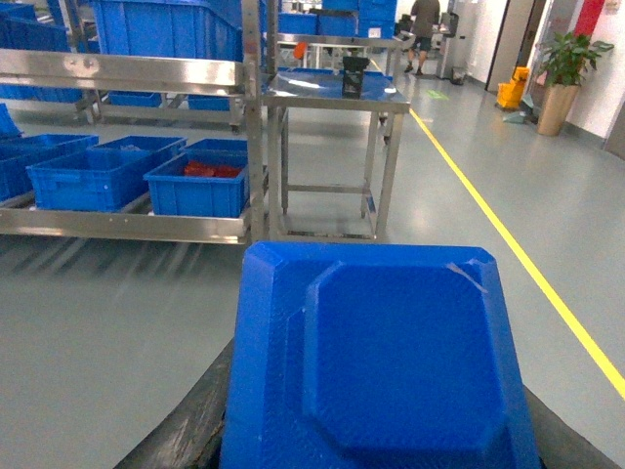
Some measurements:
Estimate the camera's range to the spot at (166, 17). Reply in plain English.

The depth at the spot at (166, 17) is 45.5 inches.

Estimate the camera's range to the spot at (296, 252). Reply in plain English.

The depth at the spot at (296, 252) is 2.8 inches.

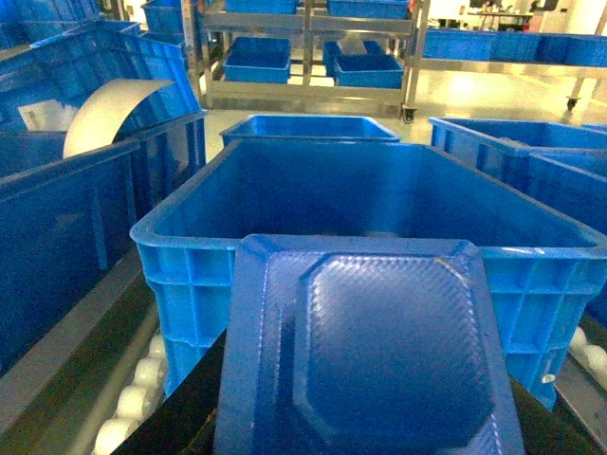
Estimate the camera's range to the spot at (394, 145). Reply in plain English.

The depth at the spot at (394, 145) is 23.8 inches.

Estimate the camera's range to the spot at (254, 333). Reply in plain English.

The depth at the spot at (254, 333) is 2.5 inches.

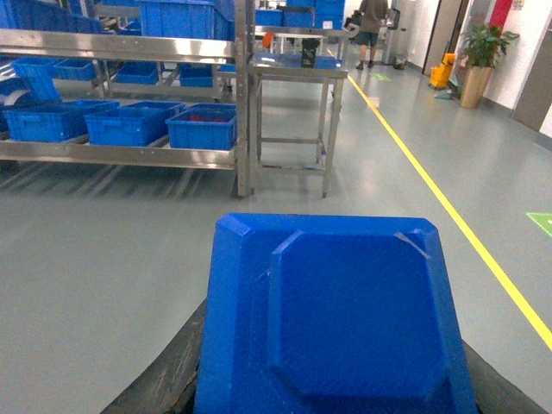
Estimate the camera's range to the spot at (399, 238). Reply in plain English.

The depth at the spot at (399, 238) is 2.6 inches.

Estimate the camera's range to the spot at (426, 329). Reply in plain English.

The depth at the spot at (426, 329) is 2.5 inches.

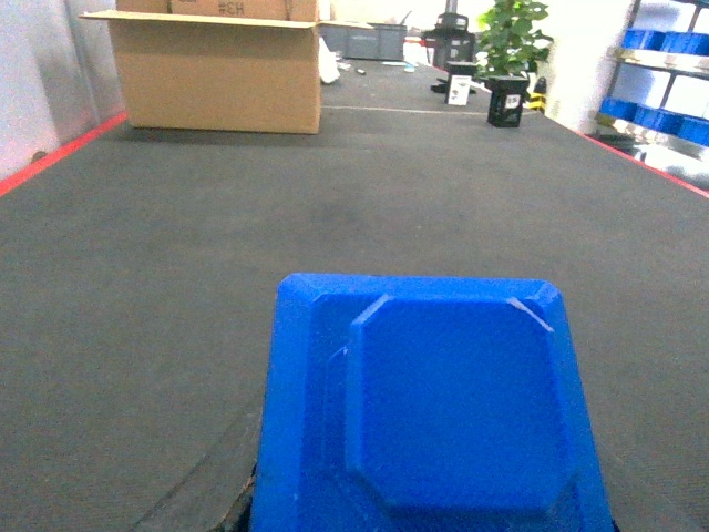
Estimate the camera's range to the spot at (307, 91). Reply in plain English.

The depth at the spot at (307, 91) is 41.8 inches.

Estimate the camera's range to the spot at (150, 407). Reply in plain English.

The depth at the spot at (150, 407) is 14.2 inches.

